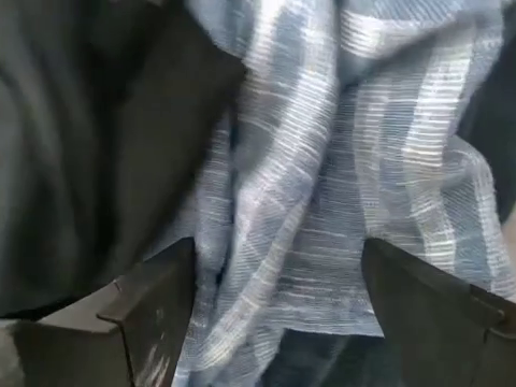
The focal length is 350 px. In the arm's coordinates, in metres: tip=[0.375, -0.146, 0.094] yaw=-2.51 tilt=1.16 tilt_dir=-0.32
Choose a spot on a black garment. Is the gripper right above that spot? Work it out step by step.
Black garment: pixel (70, 125)
Where the gripper would land: (282, 254)
Offset right in the image ≈ -0.012 m
Offset up in the image ≈ 0.027 m
Image right, in the arm's axes = (cos(yaw), sin(yaw)) = (cos(-2.51), sin(-2.51)) = (-0.807, -0.590)
Image up, in the arm's axes = (-sin(yaw), cos(yaw)) = (0.590, -0.807)
Move = offset right * image right + offset up * image up = -0.012 * (-0.807, -0.590) + 0.027 * (0.590, -0.807) = (0.026, -0.015) m
Target = tip + move = (0.375, -0.146) + (0.026, -0.015) = (0.401, -0.161) m
Length of the move = sqrt(0.026^2 + (-0.015)^2) = 0.030 m
Lined up (within 0.02 m)? 0.030 >= 0.02, so no
